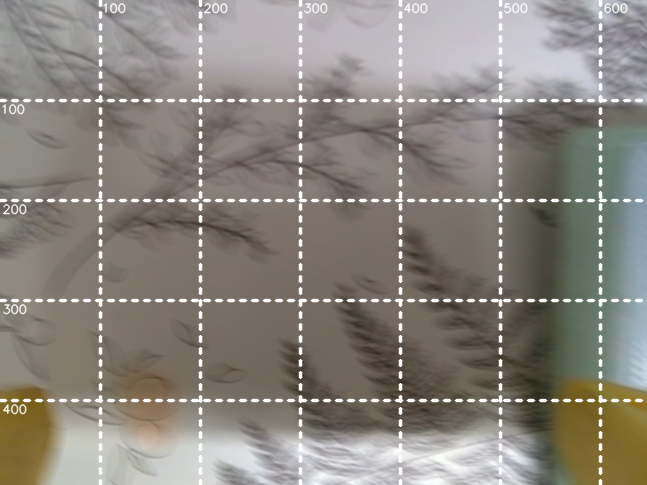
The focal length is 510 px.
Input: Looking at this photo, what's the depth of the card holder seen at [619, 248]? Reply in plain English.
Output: The card holder seen at [619, 248] lies at roughly 115 millimetres from the camera.
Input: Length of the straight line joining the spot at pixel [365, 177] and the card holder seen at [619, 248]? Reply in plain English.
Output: Measured in 3D, the distance from the spot at pixel [365, 177] to the card holder seen at [619, 248] is 58 millimetres.
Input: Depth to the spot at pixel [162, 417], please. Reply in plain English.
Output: From the look of it, the spot at pixel [162, 417] is 117 millimetres from the camera.
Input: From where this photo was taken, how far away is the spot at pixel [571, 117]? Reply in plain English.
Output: In camera coordinates, the spot at pixel [571, 117] has a depth of 113 millimetres.
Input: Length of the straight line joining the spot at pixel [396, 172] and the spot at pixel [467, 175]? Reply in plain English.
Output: Straight-line distance, the spot at pixel [396, 172] to the spot at pixel [467, 175]: 16 millimetres.
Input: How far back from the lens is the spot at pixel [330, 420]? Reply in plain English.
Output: The spot at pixel [330, 420] is at a depth of 119 millimetres.
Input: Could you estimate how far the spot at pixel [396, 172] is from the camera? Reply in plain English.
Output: The distance from the camera to the spot at pixel [396, 172] comes out to 113 millimetres.
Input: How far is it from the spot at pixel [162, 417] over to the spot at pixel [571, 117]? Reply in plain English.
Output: Measured point to point, the spot at pixel [162, 417] and the spot at pixel [571, 117] are 115 millimetres apart.
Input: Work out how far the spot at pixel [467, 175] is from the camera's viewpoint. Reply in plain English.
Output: From the viewpoint of this photo, the spot at pixel [467, 175] is 114 millimetres away.
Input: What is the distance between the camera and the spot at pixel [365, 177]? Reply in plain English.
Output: The distance from the camera to the spot at pixel [365, 177] comes out to 113 millimetres.
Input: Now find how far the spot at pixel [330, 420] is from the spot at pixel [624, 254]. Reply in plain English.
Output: From the spot at pixel [624, 254] to the spot at pixel [330, 420] it is 76 millimetres.
